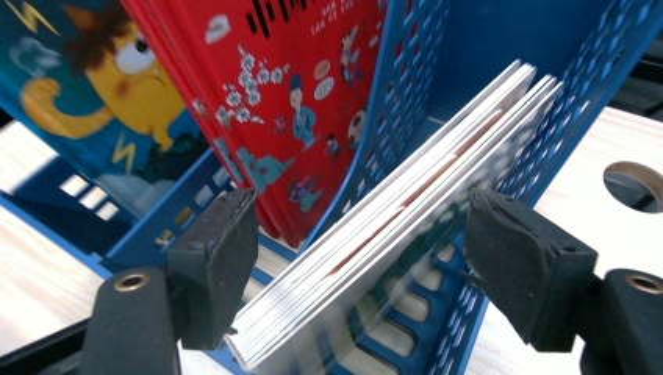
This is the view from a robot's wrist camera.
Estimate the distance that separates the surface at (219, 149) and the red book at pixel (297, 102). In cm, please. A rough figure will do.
5 cm

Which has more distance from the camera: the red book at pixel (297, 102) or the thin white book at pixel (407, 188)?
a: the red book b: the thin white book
a

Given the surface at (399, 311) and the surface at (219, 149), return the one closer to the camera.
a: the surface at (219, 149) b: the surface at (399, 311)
a

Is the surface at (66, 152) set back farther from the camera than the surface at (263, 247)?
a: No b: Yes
a

